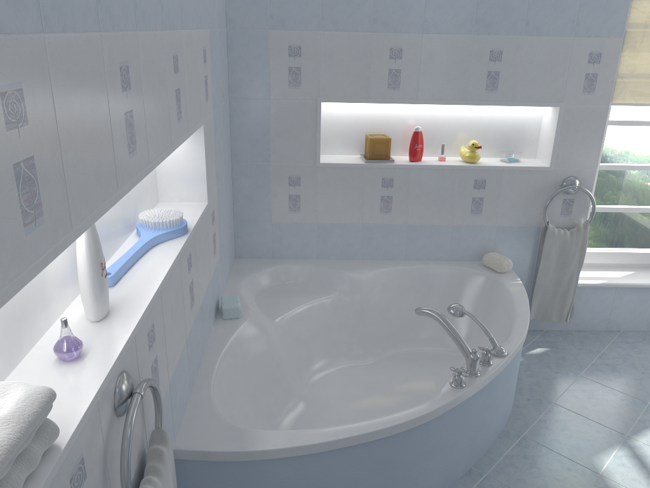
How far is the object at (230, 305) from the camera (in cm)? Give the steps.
Edge pixels: (230, 295), (230, 319)
Actual size ≈ 11.1 cm
Size in pixels = 319 - 295 = 24 px
Focal length ≈ 560 px
Depth = focal length · actual size / size in pixels = 560 · 11.1 / 24 = 259.0 cm
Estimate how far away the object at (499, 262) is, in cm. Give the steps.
Edge pixels: (484, 255), (511, 269)
Actual size ≈ 17.0 cm
Size in pixels = √((511 - 484)² + (269 - 255)²) = 30 px
Depth = focal length · actual size / size in pixels = 560 · 17.0 / 30 = 317.3 cm
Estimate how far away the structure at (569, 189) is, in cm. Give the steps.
Edge pixels: (544, 207), (595, 206)
Actual size ≈ 28.3 cm
Size in pixels = √((595 - 544)² + (207 - 206)²) = 51 px
Depth = focal length · actual size / size in pixels = 560 · 28.3 / 51 = 310.7 cm
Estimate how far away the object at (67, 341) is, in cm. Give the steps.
Edge pixels: (65, 317), (65, 360)
Actual size ≈ 9.3 cm
Size in pixels = 360 - 317 = 43 px
Depth = focal length · actual size / size in pixels = 560 · 9.3 / 43 = 121.1 cm
